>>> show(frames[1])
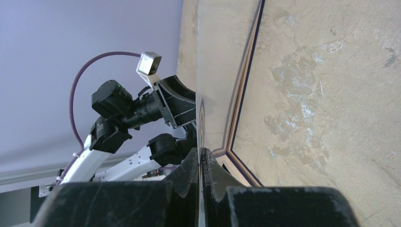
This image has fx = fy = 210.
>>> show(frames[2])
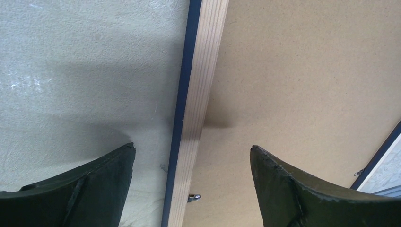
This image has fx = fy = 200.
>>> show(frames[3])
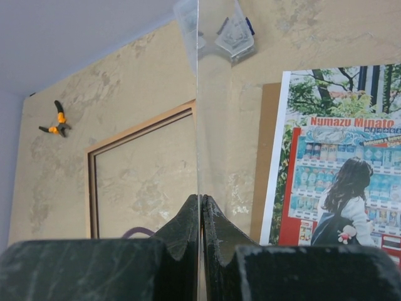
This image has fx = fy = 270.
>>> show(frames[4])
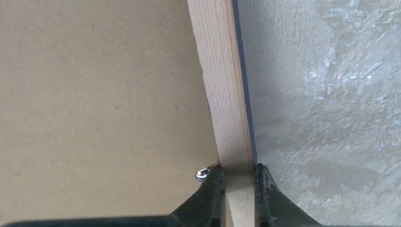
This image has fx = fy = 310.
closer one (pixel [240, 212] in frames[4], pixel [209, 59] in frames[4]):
Pixel [209, 59] in frames[4]
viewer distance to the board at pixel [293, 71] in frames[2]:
17.1 cm
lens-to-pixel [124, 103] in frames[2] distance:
13.0 cm
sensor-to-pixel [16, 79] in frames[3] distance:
85.4 cm
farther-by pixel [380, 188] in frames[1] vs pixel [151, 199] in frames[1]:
18.0 cm
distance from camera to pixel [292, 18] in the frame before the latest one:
50.9 cm
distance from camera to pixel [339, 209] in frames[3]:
39.6 cm
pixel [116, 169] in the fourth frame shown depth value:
17.4 cm
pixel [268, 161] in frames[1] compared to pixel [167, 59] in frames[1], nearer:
Pixel [268, 161] in frames[1]
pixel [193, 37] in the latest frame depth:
12.8 cm
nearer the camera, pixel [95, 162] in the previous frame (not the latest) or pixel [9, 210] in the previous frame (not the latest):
Pixel [95, 162] in the previous frame (not the latest)
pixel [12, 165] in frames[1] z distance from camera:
74.3 cm
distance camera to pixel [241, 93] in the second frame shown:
16.2 cm
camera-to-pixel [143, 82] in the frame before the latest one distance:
66.6 cm
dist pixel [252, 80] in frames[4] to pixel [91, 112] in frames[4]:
7.8 cm
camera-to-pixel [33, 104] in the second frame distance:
11.1 cm
